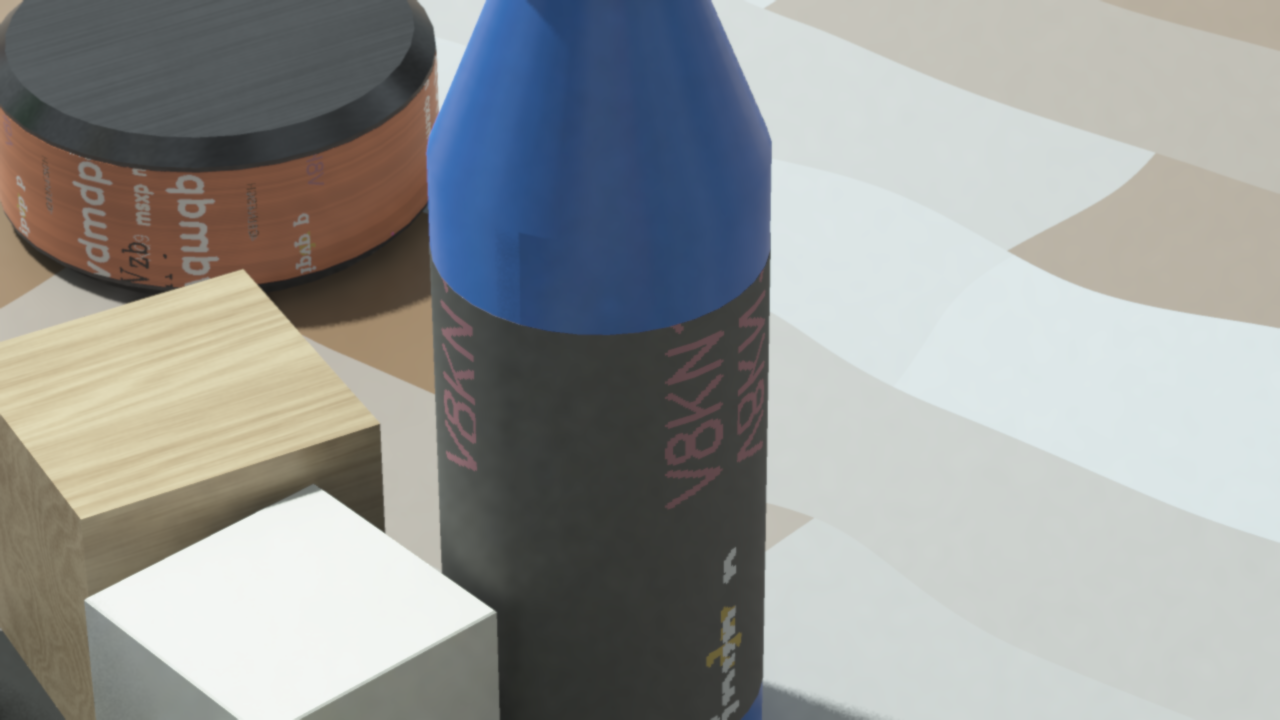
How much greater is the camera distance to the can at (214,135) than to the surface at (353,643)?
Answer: 13.7 centimetres
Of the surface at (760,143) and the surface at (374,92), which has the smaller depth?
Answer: the surface at (760,143)
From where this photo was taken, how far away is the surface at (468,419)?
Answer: 61.7 centimetres
